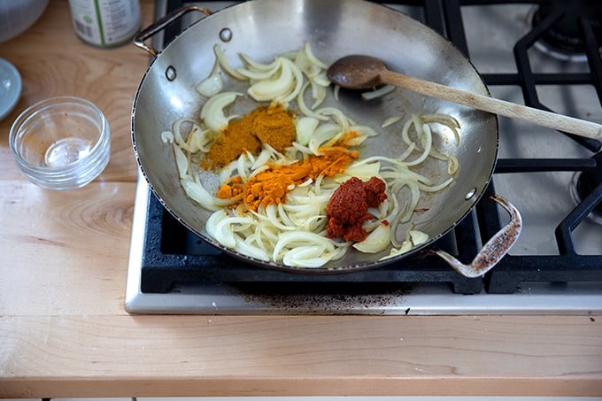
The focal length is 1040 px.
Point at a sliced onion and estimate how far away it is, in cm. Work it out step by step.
Position in the image: (217, 111)
Endpoints: (207, 127), (228, 92)
Size in the image = √((228 - 207)² + (127 - 92)²) = 41 px
Actual size ≈ 3.8 cm
Distance from the camera = focal length · actual size / size in the image = 1040 · 3.8 / 41 = 96.4 cm
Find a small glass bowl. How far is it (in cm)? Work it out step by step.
Position in the image: (61, 142)
Endpoints: (10, 144), (110, 140)
Size in the image = √((110 - 10)² + (144 - 140)²) = 100 px
Actual size ≈ 9.4 cm
Distance from the camera = focal length · actual size / size in the image = 1040 · 9.4 / 100 = 97.8 cm
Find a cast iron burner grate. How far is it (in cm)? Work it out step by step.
Position in the image: (218, 266)
Endpoints: (143, 256), (481, 280)
Size in the image = √((481 - 143)² + (280 - 256)²) = 339 px
Actual size ≈ 28.5 cm
Distance from the camera = focal length · actual size / size in the image = 1040 · 28.5 / 339 = 87.4 cm
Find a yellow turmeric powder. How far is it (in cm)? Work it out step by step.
Position in the image: (287, 177)
Endpoints: (218, 196), (356, 150)
Size in the image = √((356 - 218)² + (196 - 150)²) = 145 px
Actual size ≈ 13.1 cm
Distance from the camera = focal length · actual size / size in the image = 1040 · 13.1 / 145 = 94.0 cm
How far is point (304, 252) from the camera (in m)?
0.88
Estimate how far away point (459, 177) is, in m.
0.94
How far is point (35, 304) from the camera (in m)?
0.88
